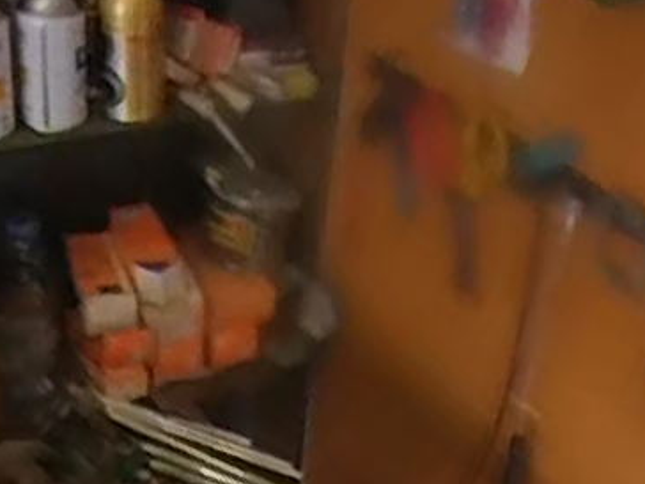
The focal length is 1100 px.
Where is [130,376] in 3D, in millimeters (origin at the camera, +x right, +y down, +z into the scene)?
(-222, 156, 1289)

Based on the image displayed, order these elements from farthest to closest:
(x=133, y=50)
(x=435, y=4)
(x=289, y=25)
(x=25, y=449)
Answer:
(x=289, y=25) > (x=133, y=50) > (x=435, y=4) > (x=25, y=449)

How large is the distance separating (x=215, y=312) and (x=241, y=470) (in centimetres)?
39.9

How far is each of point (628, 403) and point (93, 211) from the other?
2.063 ft

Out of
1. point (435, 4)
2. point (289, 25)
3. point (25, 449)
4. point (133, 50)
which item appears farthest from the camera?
point (289, 25)

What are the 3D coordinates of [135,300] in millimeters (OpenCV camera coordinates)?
(-204, 64, 1216)

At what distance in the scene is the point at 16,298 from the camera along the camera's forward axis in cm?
126.8

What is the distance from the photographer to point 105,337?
4.041 feet

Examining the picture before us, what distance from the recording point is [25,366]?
1.27 m

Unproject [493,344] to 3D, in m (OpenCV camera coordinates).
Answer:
(0.169, 0.102, 1.078)

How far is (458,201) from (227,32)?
296 mm

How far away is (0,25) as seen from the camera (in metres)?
1.02

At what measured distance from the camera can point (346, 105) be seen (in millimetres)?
1175

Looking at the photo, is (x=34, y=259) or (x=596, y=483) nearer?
(x=596, y=483)

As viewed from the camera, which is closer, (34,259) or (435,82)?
(435,82)

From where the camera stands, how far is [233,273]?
1.32 m

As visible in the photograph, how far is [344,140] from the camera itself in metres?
1.21

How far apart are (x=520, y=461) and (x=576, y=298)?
24.8 centimetres

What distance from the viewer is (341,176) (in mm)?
1249

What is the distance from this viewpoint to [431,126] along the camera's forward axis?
1106mm

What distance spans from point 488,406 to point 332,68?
0.39m

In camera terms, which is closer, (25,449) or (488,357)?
(25,449)

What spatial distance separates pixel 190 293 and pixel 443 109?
0.39 m
